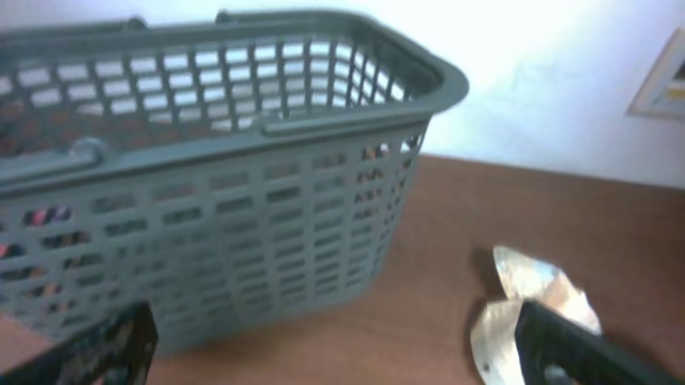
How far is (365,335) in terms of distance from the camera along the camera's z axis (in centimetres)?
40.1

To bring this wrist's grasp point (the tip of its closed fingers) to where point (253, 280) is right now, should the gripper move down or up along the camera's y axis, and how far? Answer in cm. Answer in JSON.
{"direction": "down", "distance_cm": 5.0}

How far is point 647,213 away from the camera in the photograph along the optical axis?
1.884ft

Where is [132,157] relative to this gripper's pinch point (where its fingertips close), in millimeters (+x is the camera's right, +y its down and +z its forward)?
(-117, -54, 100)

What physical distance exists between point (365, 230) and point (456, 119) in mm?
405

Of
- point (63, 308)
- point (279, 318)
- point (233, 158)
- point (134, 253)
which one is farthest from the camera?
point (279, 318)

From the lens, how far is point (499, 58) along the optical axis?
0.569 m

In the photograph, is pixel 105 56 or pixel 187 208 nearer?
pixel 187 208

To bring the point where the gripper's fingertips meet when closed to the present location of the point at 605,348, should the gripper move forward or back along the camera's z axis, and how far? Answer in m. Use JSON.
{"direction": "back", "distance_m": 0.027}

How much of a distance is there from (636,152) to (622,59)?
18.4 centimetres

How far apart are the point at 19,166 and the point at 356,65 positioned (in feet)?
1.208

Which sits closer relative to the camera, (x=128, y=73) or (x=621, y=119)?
(x=128, y=73)

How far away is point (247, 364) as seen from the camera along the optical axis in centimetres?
37.3

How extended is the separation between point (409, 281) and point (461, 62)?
37.8 cm

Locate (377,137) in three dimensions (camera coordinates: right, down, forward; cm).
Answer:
(2.7, -3.8, 24.7)

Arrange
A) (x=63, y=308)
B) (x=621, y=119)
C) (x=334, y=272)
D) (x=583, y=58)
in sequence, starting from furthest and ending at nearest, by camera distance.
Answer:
(x=621, y=119) > (x=583, y=58) > (x=334, y=272) > (x=63, y=308)

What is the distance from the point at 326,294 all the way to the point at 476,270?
0.714 ft

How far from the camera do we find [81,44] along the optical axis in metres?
0.380

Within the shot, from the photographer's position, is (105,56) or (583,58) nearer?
(105,56)

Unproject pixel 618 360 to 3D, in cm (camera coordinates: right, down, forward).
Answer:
(5.1, 3.1, 6.3)

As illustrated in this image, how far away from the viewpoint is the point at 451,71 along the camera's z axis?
0.947 ft

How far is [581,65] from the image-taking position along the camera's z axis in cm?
55.0

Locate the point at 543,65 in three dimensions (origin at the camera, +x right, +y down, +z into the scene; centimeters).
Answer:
(33.3, -20.5, 56.2)

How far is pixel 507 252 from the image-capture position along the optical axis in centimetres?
43.6

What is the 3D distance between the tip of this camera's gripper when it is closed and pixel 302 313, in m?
0.343

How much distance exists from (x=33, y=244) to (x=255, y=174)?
0.144 m

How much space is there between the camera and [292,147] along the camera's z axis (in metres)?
0.226
